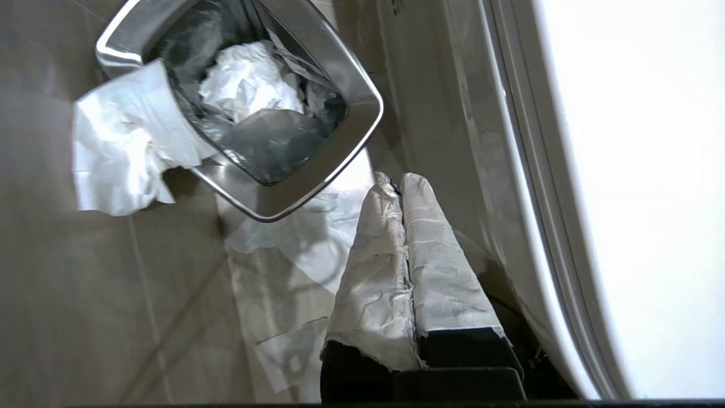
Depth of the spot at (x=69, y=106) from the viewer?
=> 28.8 cm
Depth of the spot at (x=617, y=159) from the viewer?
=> 20.8 cm
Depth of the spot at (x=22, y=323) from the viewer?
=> 21.2 cm
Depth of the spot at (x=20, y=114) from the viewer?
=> 23.8 cm
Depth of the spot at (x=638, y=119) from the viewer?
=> 20.7 cm
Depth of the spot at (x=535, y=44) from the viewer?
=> 19.3 cm
